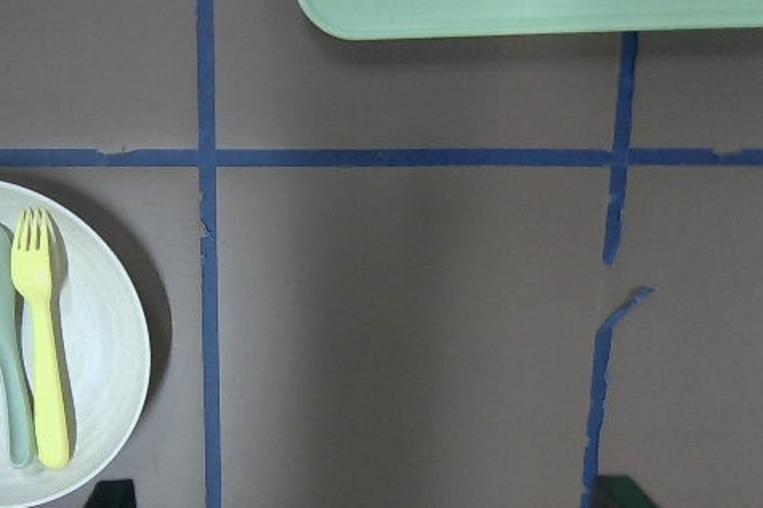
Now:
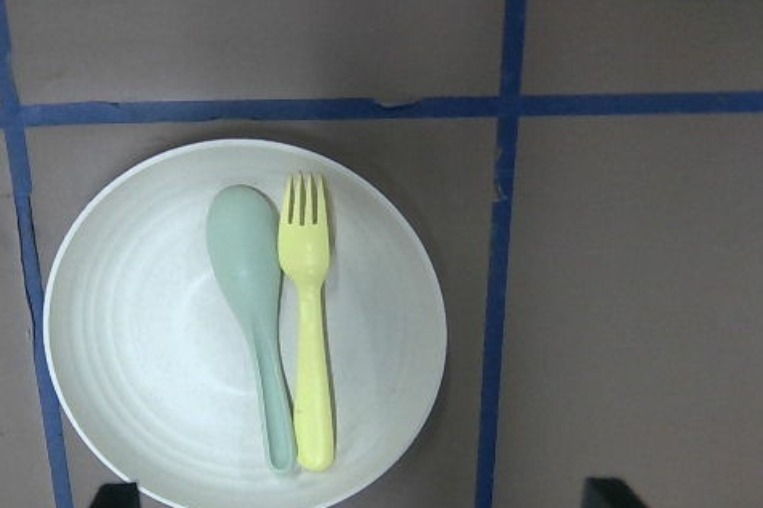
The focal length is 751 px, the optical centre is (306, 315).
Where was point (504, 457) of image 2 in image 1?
[228, 463]
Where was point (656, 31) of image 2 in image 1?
[316, 101]
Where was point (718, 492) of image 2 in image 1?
[420, 499]
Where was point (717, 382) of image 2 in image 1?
[405, 397]
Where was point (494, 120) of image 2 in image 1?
[196, 169]
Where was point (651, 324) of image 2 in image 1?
[342, 344]
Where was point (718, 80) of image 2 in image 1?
[372, 142]
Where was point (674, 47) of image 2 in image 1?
[332, 114]
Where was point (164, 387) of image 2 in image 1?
out of view
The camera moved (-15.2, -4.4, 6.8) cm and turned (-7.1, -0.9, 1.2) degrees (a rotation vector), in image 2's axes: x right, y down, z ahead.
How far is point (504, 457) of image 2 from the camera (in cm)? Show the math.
In image 1: (228, 463)
Lens distortion: small
Without the rotation = (228, 463) rotated by (7.1, 0.9, -1.2) degrees = (243, 369)
Shift in x = 243 - 504 = -261 px
Pixels from centre = 243 - 306 = -63 px
Depth = (focal length * move right - pixels from centre * move ahead) / shift = (751 * (-15.2) - (-63) * 6.8) / (-261) = (-11415.2 - (-428.4)) / (-261) = -10986.8 / (-261) = 42.1 cm
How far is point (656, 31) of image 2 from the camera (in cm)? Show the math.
In image 1: (316, 101)
Lens distortion: small
Without the rotation = (316, 101) rotated by (7.1, 0.9, -1.2) degrees = (323, -4)
Shift in x = 323 - 656 = -333 px
Pixels from centre = 323 - 306 = 17 px
Depth = (focal length * move right - pixels from centre * move ahead) / shift = (751 * (-15.2) - 17 * 6.8) / (-333) = (-11415.2 - 115.6) / (-333) = -11530.8 / (-333) = 34.6 cm
